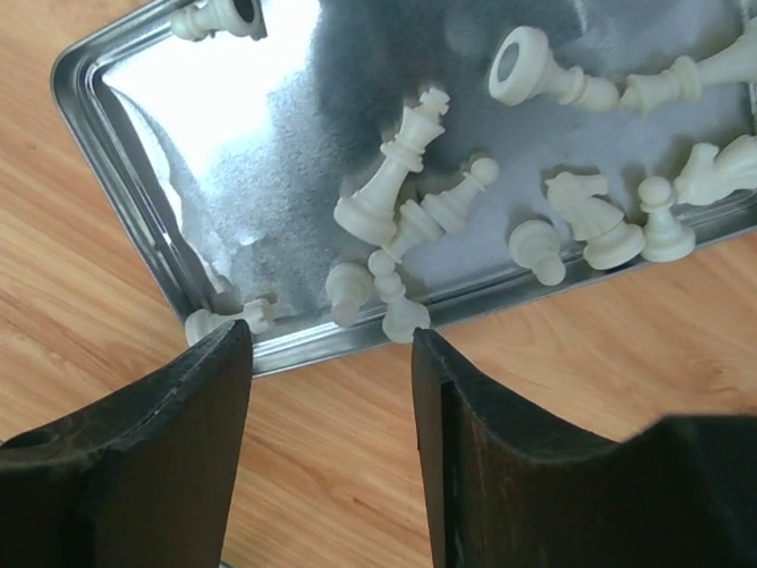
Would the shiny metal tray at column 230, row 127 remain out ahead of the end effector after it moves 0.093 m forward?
No.
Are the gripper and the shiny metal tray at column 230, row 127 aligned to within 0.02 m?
No.
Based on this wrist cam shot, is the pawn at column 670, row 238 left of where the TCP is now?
No.
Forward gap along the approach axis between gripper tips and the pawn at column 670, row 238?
The pawn at column 670, row 238 is 29 mm ahead.
